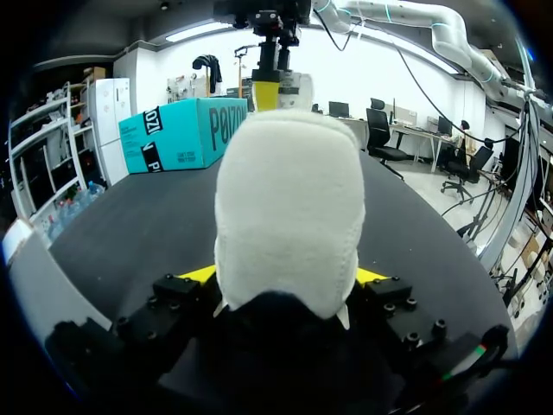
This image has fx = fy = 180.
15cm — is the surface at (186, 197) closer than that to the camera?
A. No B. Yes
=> A
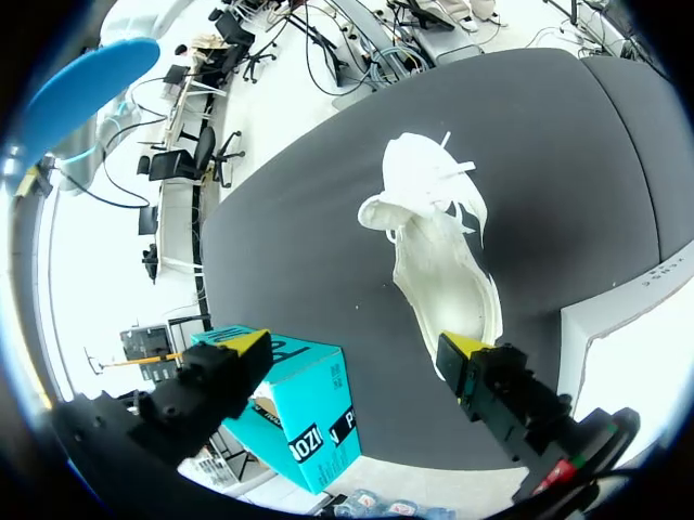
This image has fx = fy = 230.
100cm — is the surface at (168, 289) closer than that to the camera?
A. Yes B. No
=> B
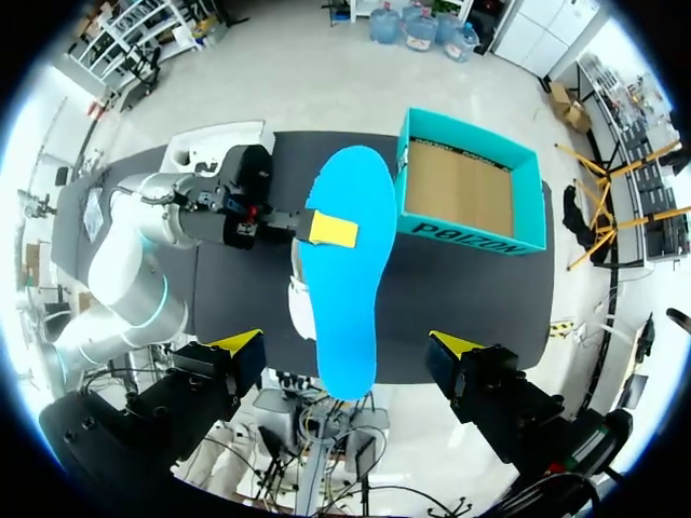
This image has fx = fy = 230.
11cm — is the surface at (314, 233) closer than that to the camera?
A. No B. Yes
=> A
